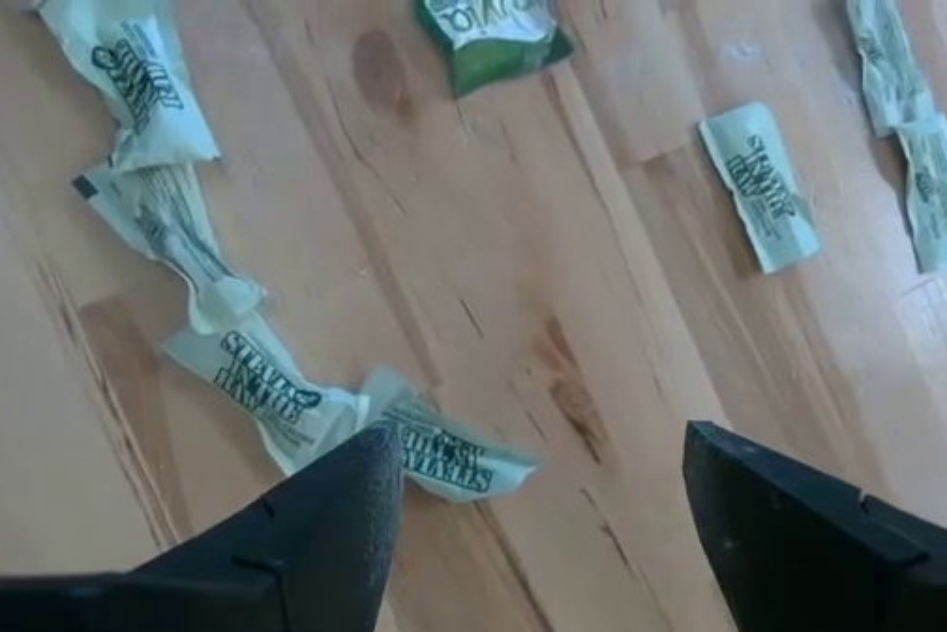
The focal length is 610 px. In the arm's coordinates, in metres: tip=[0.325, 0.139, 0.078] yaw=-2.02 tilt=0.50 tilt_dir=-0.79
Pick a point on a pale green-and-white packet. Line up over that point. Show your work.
Pale green-and-white packet: at (469, 469)
Going straight down, the gripper lands at: (475, 426)
Offset right in the image ≈ -0.002 m
Offset up in the image ≈ -0.012 m
Image right, in the arm's axes = (cos(yaw), sin(yaw)) = (cos(-2.02), sin(-2.02)) = (-0.434, -0.901)
Image up, in the arm's axes = (-sin(yaw), cos(yaw)) = (0.901, -0.434)
Move = offset right × image right + offset up × image up = -0.002 × (-0.434, -0.901) + (-0.012) × (0.901, -0.434) = (-0.010, 0.007) m
New position = tip + move = (0.325, 0.139) + (-0.010, 0.007) = (0.315, 0.146) m
Length of the move = √((-0.010)² + 0.007²) = 0.012 m
Lined up to begin with (within 0.02 m)? 0.012 < 0.02, so yes
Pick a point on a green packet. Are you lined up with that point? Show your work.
Green packet: at (497, 36)
Going straight down, the gripper lands at: (475, 426)
Offset right in the image ≈ 0.005 m
Offset up in the image ≈ 0.130 m
Image right, in the arm's axes = (cos(yaw), sin(yaw)) = (cos(-2.02), sin(-2.02)) = (-0.434, -0.901)
Image up, in the arm's axes = (-sin(yaw), cos(yaw)) = (0.901, -0.434)
Move = offset right × image right + offset up × image up = 0.005 × (-0.434, -0.901) + 0.130 × (0.901, -0.434) = (0.115, -0.061) m
New position = tip + move = (0.325, 0.139) + (0.115, -0.061) = (0.440, 0.078) m
Length of the move = √(0.115² + (-0.061)²) = 0.130 m
Lined up (within 0.02 m)? 0.130 ≥ 0.02, so no
